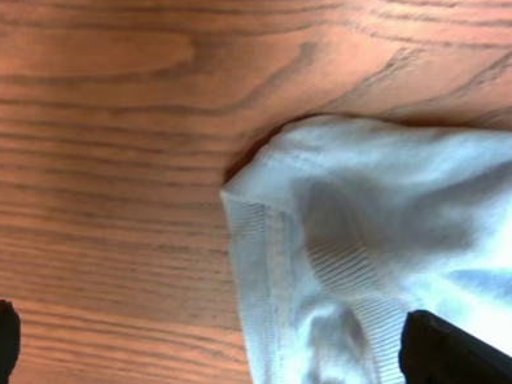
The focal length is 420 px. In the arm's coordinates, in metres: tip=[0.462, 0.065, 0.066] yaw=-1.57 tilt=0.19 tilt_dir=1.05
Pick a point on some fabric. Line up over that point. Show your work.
Fabric: pixel (397, 219)
Where the gripper would land: (241, 202)
Error right in the image ≈ 0.056 m
Error up in the image ≈ -0.001 m
Image right, in the arm's axes = (cos(yaw), sin(yaw)) = (cos(-1.57), sin(-1.57)) = (0.001, -1.000)
Image up, in the arm's axes = (-sin(yaw), cos(yaw)) = (1.000, 0.001)
Move = error right × image right + error up × image up = 0.056 × (0.001, -1.000) + (-0.001) × (1.000, 0.001) = (-0.001, -0.056) m
Target = tip + move = (0.462, 0.065) + (-0.001, -0.056) = (0.461, 0.009) m
Length of the move = √((-0.001)² + (-0.056)²) = 0.056 m
Lined up already (within 0.02 m)? 0.056 ≥ 0.02, so no
